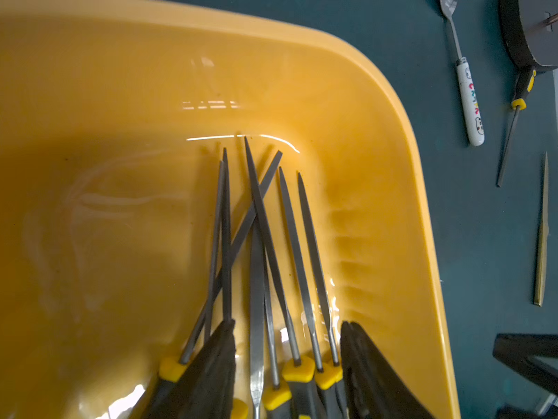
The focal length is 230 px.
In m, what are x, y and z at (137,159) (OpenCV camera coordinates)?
(-0.064, -0.022, 0.111)

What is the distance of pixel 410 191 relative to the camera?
0.102m

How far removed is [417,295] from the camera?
10.8cm

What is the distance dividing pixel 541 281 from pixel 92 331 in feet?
1.578

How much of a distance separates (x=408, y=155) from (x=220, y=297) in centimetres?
11.1

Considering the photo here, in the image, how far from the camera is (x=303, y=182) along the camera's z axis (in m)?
0.146

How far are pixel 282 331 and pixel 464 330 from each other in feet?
0.675

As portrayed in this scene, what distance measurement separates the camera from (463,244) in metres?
0.230

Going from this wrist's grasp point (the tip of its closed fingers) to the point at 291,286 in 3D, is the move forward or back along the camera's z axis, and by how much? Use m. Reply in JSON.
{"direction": "forward", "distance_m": 0.046}

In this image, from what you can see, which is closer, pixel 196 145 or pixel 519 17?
pixel 196 145

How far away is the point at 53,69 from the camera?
7.0 cm

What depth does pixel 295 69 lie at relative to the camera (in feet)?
0.296

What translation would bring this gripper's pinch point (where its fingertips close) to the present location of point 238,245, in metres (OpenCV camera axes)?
(-0.027, -0.031, 0.031)

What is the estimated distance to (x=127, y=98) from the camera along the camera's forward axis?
87 mm

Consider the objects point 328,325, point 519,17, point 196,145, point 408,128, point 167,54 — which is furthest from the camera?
point 519,17

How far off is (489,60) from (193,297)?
0.396 metres

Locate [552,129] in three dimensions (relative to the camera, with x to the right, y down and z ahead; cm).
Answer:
(45.1, -12.3, 35.5)

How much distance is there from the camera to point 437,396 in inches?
4.26

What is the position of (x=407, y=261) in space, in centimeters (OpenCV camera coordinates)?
(6.2, 2.3, 11.0)

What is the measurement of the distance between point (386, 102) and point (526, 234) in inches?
14.21

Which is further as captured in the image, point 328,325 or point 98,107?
point 328,325

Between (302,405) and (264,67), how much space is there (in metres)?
0.153

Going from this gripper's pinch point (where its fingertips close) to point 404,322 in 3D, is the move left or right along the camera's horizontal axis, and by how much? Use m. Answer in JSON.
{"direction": "right", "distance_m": 0.059}

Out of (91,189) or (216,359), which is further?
(91,189)

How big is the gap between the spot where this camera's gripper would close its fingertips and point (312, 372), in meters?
0.054

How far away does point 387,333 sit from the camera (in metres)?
0.128

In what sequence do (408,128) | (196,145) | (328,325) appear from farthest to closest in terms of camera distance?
(328,325) → (196,145) → (408,128)
